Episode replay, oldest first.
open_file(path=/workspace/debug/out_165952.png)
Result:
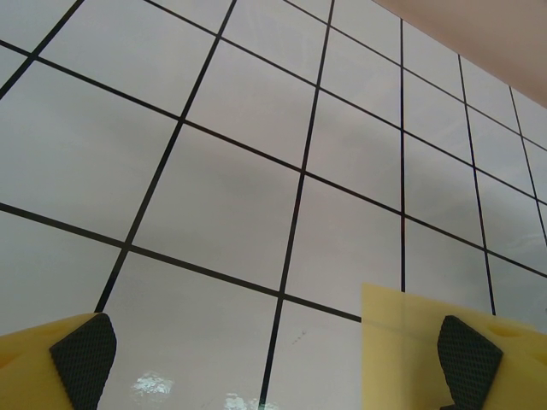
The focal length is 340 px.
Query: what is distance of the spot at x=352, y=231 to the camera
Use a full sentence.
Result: The camera sees the spot at x=352, y=231 at a depth of 26.3 cm.
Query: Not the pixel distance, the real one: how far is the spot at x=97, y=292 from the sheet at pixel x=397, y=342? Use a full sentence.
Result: The segment joining the spot at x=97, y=292 and the sheet at pixel x=397, y=342 has a length of 19.9 cm.
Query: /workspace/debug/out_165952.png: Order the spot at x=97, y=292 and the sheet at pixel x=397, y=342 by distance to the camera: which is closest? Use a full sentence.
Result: Comparing the spot at x=97, y=292 with the sheet at pixel x=397, y=342, the nearer to the camera is the spot at x=97, y=292.
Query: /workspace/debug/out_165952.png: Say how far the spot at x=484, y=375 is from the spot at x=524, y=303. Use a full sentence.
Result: Between the spot at x=484, y=375 and the spot at x=524, y=303, the distance is 30.5 cm.
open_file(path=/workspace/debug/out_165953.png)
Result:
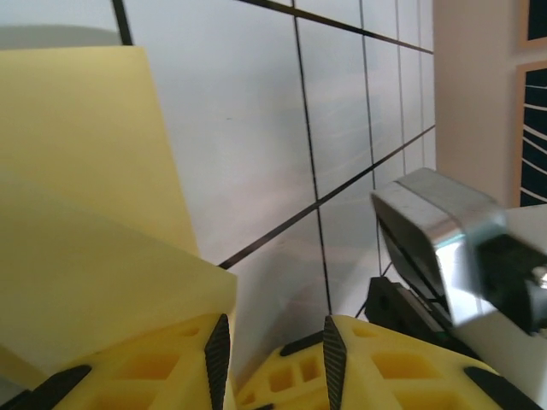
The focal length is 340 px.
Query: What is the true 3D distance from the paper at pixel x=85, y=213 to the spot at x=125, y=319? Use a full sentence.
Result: The paper at pixel x=85, y=213 and the spot at x=125, y=319 are 2.9 cm apart.
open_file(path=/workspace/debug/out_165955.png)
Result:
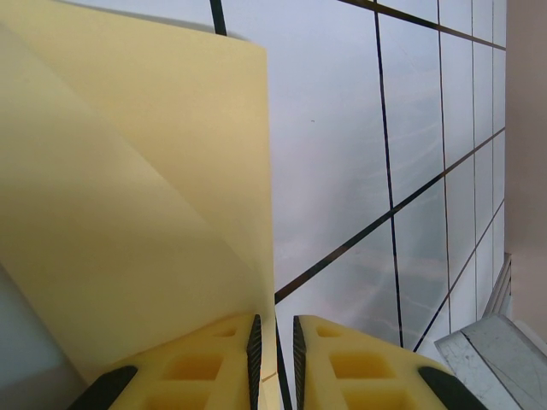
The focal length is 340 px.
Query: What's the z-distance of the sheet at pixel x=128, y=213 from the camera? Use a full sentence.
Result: The distance from the camera to the sheet at pixel x=128, y=213 comes out to 7.2 cm.
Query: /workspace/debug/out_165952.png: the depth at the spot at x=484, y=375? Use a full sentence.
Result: In camera coordinates, the spot at x=484, y=375 has a depth of 7.5 cm.
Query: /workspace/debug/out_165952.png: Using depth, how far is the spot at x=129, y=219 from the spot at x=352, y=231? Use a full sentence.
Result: The direct distance between the spot at x=129, y=219 and the spot at x=352, y=231 works out to 16.1 cm.
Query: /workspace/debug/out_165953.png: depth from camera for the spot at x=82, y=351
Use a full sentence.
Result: Looking through the camera, the spot at x=82, y=351 is about 8.0 cm away.
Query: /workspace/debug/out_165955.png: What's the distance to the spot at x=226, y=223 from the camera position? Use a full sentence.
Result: Measured from the camera, the spot at x=226, y=223 is 9.3 cm away.
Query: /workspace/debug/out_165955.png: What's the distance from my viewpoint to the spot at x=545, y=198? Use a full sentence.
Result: From where the picture was taken, the spot at x=545, y=198 is about 51.1 cm away.
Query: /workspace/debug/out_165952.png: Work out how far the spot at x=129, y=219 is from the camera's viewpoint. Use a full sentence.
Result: Relative to the camera, the spot at x=129, y=219 sits at a depth of 19.9 cm.
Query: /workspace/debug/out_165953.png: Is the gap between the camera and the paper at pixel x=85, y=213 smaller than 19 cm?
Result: Yes
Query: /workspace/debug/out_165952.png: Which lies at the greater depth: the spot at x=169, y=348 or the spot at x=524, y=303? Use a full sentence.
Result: Of the spot at x=169, y=348 and the spot at x=524, y=303, the more distant from the viewpoint is the spot at x=524, y=303.
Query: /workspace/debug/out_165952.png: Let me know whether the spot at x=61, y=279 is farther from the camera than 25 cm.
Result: No
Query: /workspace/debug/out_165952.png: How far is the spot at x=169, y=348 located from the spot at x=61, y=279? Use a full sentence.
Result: The spot at x=169, y=348 and the spot at x=61, y=279 are 6.7 cm apart.
